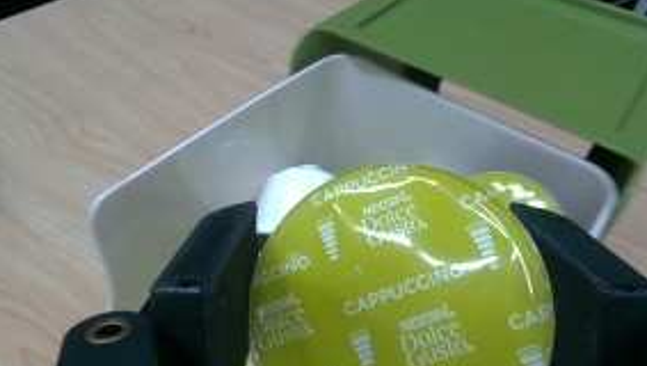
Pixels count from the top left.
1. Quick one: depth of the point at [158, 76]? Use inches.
The point at [158, 76] sits about 16.3in away.
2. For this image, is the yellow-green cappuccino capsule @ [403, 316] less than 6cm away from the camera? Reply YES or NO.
NO.
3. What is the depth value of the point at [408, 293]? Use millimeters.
Approximately 80mm.
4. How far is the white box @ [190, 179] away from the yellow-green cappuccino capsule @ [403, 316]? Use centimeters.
They're about 13.2cm apart.
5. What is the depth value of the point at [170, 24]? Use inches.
Somewhere near 18.8in.
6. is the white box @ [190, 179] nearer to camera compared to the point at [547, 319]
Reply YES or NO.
NO.
